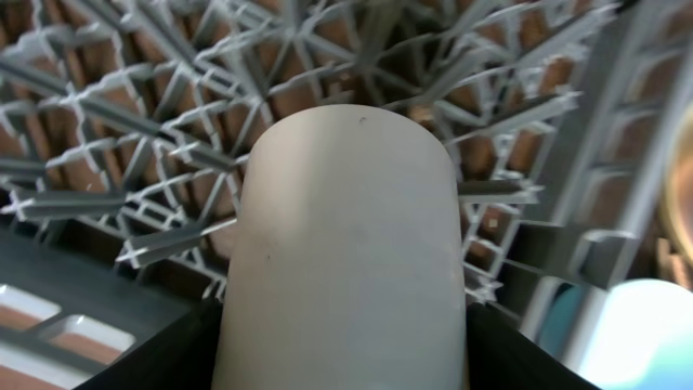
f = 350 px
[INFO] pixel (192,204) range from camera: 243mm.
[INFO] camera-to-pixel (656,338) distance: 268mm.
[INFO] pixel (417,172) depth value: 86mm.
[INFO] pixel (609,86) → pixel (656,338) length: 198mm.
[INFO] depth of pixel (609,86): 228mm.
